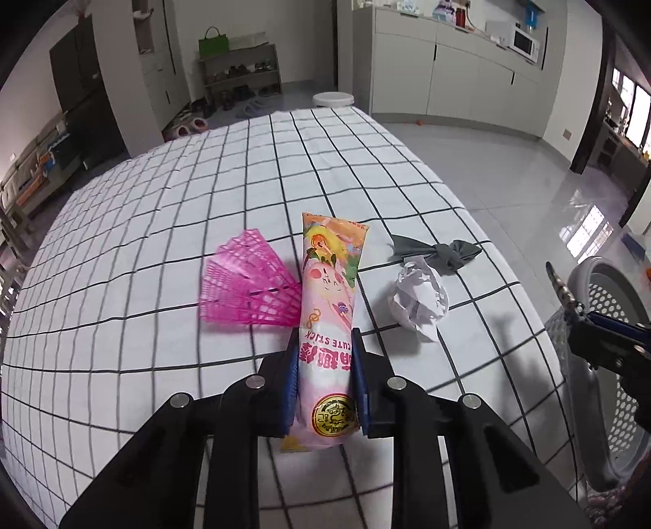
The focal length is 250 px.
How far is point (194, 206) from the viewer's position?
234 millimetres

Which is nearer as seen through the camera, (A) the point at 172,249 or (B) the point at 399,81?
(A) the point at 172,249

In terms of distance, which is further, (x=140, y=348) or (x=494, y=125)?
(x=494, y=125)

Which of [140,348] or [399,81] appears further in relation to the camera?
[399,81]

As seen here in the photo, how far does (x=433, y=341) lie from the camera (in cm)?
12.5

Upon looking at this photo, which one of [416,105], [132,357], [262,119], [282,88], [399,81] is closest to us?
[132,357]

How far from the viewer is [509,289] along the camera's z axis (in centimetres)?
16.0

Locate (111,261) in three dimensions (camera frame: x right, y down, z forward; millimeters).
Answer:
(-230, -12, 194)

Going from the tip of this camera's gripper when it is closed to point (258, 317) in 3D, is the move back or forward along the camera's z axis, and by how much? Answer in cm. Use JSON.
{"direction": "forward", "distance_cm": 2.1}

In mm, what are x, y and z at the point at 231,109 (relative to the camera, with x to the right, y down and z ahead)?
(-898, -1554, 1884)

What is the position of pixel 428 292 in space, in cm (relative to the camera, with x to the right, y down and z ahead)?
(5.6, 1.1, 12.9)

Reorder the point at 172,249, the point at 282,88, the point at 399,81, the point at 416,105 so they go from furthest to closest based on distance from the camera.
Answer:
the point at 282,88 > the point at 416,105 > the point at 399,81 > the point at 172,249

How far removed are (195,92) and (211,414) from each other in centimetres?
314.7

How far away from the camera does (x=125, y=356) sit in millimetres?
137

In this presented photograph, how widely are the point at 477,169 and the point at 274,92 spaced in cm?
214.4

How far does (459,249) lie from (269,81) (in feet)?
9.403

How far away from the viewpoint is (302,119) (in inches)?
14.56

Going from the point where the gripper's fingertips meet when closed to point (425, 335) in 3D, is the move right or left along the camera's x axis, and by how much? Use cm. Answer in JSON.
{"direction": "right", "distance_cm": 5.4}

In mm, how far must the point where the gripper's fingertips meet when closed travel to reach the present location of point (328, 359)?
37

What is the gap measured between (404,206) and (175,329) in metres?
0.218

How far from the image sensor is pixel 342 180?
24.6 cm

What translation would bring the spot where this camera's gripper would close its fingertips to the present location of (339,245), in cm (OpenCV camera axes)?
(0.8, -4.9, 0.2)

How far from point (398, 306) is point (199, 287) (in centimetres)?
14.2

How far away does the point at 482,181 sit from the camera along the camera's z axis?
1.034m

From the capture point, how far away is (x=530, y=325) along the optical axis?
140 millimetres

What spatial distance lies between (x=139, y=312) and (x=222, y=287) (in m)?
0.089

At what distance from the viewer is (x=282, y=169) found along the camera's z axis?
0.264 metres
